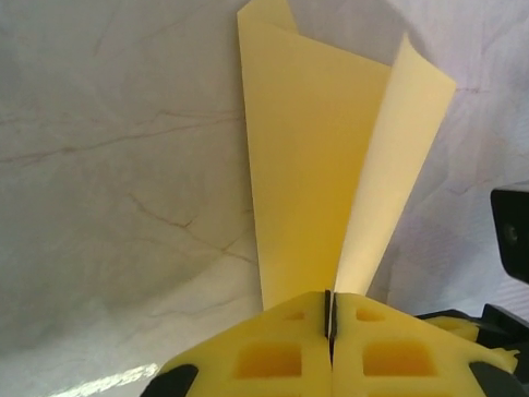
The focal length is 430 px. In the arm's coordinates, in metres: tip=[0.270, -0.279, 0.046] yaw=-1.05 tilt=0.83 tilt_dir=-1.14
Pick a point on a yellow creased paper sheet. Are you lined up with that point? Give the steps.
Yellow creased paper sheet: pixel (312, 176)
Going straight down, the gripper lands at: (244, 252)
Gap right in the image ~ 0.022 m
Gap up in the image ~ 0.014 m
Image right, in the arm's axes = (cos(yaw), sin(yaw)) = (cos(-1.05), sin(-1.05)) = (0.498, -0.867)
Image up, in the arm's axes = (-sin(yaw), cos(yaw)) = (0.867, 0.498)
Move = gap right * image right + gap up * image up = 0.022 * (0.498, -0.867) + 0.014 * (0.867, 0.498) = (0.023, -0.012) m
New position = tip + move = (0.270, -0.279) + (0.023, -0.012) = (0.293, -0.291) m
Distance to move = sqrt(0.023**2 + (-0.012)**2) = 0.026 m
Lined up (within 0.02 m)? 0.026 >= 0.02, so no
